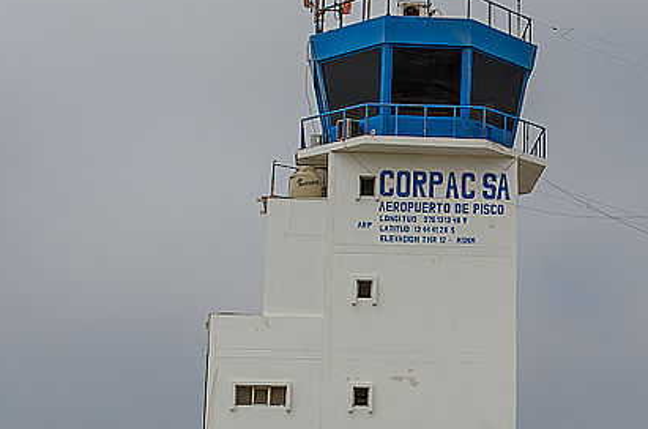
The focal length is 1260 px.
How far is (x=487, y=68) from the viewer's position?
1696 inches

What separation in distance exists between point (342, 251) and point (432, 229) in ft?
10.2

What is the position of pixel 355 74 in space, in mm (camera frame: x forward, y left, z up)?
(43925, -1120, 4838)

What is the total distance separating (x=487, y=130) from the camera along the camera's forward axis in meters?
42.9

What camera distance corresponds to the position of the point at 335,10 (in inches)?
1794

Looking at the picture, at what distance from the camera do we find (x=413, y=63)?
43.0 meters

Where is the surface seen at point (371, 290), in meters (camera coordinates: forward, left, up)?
(41.90, -1.59, -2.54)

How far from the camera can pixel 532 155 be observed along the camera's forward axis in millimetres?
43464

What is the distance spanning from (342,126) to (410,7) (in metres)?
4.74

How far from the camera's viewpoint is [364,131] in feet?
142

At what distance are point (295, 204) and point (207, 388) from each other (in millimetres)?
6904

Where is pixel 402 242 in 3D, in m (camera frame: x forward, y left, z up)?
(42.38, -2.67, -0.92)

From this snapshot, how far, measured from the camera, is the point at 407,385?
41.0 meters

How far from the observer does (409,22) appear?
4236 centimetres

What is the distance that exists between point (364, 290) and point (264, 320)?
3482 mm

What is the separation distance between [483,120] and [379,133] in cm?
362

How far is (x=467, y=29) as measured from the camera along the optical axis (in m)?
42.2

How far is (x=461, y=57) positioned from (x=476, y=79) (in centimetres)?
109
